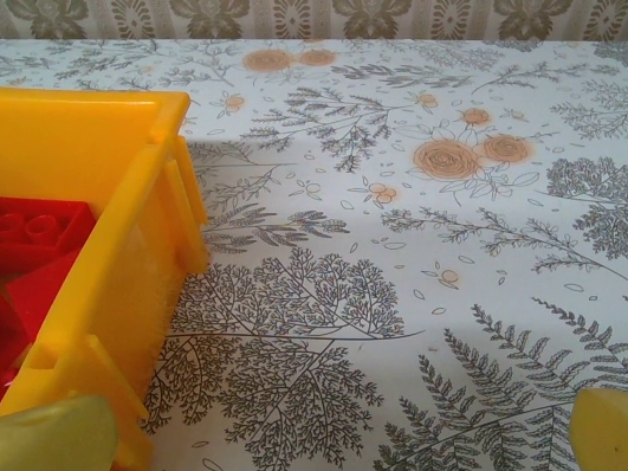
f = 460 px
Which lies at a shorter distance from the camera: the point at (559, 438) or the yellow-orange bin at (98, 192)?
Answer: the point at (559, 438)
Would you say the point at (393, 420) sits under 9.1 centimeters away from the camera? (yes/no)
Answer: no
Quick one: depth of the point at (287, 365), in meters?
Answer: 0.192 meters
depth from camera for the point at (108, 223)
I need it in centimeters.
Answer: 14.4 centimeters
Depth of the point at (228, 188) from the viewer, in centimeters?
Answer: 27.1 centimeters
